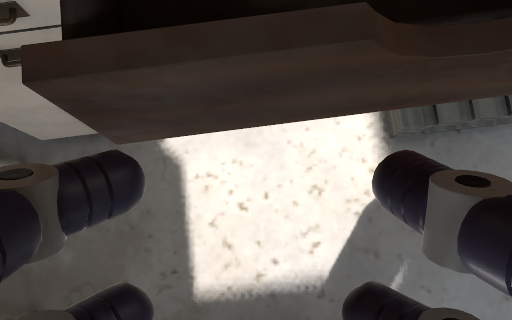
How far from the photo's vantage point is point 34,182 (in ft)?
0.483

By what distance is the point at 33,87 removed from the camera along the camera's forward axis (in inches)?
8.22

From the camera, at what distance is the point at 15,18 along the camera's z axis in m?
0.680

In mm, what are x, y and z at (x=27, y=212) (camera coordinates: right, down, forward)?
(-68, 16, 141)

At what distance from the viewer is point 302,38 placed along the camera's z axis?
8.04 inches

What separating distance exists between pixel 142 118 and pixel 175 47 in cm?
8.2

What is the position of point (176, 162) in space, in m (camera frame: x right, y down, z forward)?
(-0.239, 0.008, 1.437)

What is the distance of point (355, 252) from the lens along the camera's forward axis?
4.536 feet

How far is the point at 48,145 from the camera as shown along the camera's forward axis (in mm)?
1454

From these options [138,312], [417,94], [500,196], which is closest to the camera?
[500,196]

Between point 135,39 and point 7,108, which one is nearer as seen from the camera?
point 135,39

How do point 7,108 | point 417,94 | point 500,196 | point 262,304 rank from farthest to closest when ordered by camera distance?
point 262,304 → point 7,108 → point 417,94 → point 500,196

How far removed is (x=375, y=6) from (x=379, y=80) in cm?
10.2

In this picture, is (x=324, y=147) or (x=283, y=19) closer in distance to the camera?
(x=283, y=19)

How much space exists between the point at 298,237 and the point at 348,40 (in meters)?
1.224

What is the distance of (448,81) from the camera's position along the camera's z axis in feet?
0.920

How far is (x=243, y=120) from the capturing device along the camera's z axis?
310mm

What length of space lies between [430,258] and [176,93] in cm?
14.5

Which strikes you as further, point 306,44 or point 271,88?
point 271,88

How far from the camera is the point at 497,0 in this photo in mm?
337

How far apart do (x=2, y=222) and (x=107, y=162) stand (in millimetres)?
47

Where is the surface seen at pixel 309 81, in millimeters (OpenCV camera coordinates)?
(28, -41, 248)

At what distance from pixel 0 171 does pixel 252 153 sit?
128.2 cm
